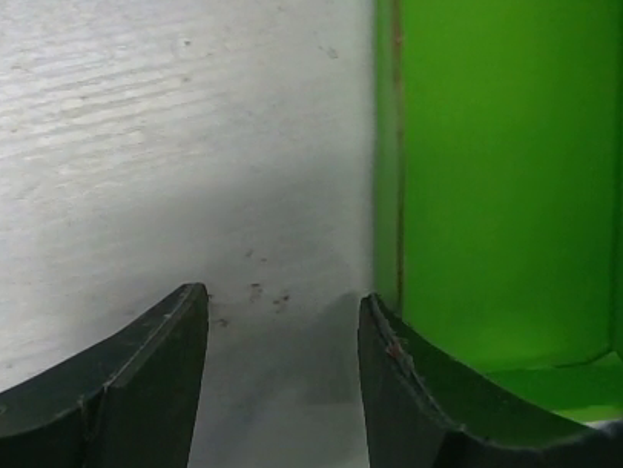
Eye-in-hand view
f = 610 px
Q1. How much distance separates the camera from point column 71, row 258? [inches]
A1. about 5.6 in

Q2. How much distance separates the camera from point column 427, row 255? [inches]
A2. about 6.5 in

Q3. How much distance separates the camera from point column 361, row 329? [inches]
A3. about 5.5 in

Q4. How much distance separates the camera from point column 370, row 301? [inches]
A4. about 5.2 in

Q5. How much distance separates the camera from point column 307, row 427? [inches]
A5. about 6.4 in

Q6. How much distance separates the camera from point column 209, row 48? [inches]
A6. about 5.8 in

Q7. If I'm looking through this camera, how far away is point column 52, row 20? [inches]
A7. about 5.4 in

